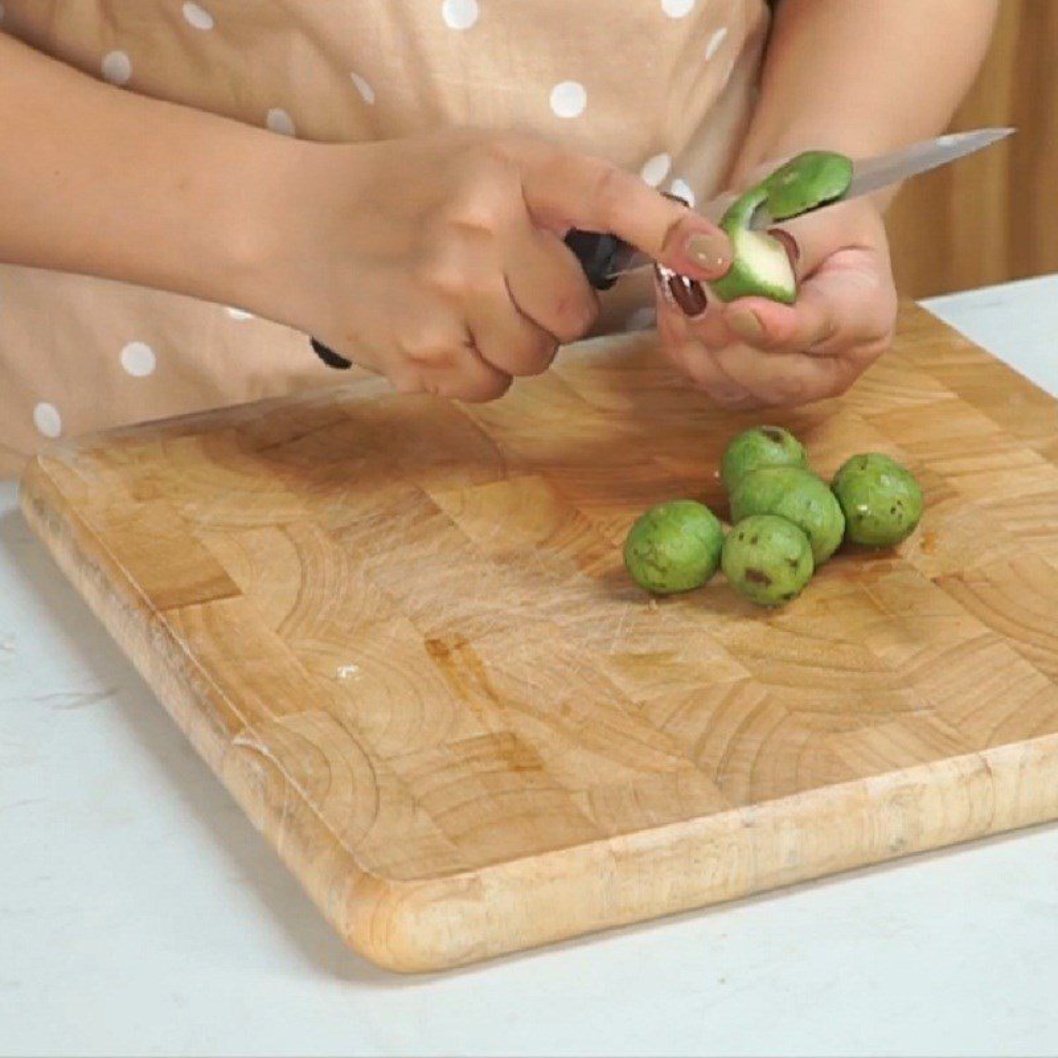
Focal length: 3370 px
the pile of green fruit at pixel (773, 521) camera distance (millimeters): 1089
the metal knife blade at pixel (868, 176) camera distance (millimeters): 1126
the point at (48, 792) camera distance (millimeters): 1024
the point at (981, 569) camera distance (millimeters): 1113
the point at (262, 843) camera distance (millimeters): 1006
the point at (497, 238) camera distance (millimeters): 1121
